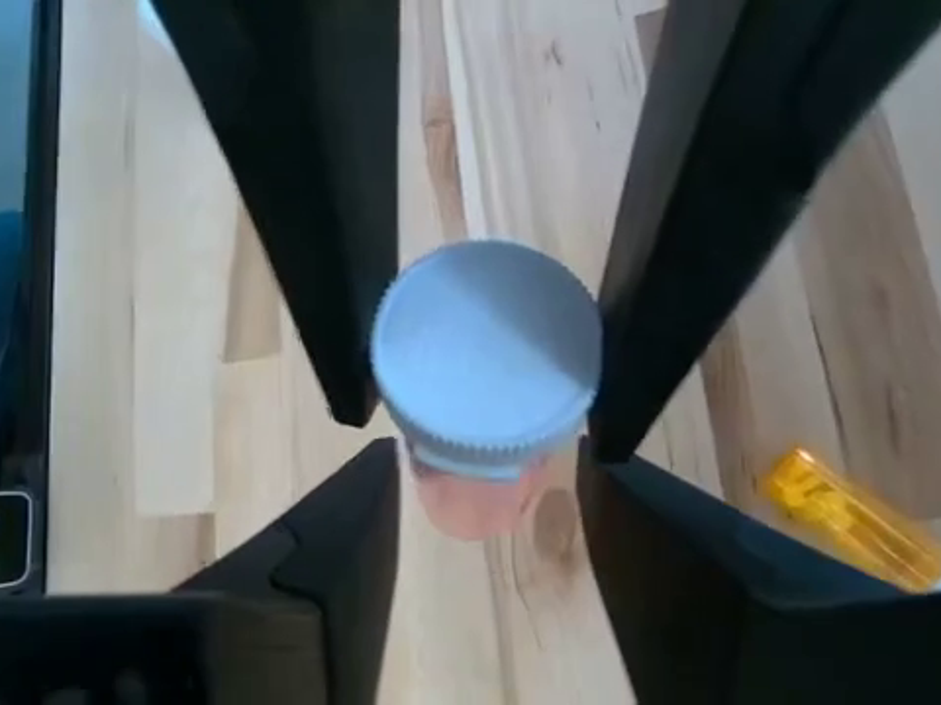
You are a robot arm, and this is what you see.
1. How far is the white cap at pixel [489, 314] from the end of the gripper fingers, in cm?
It's 3.9 cm.
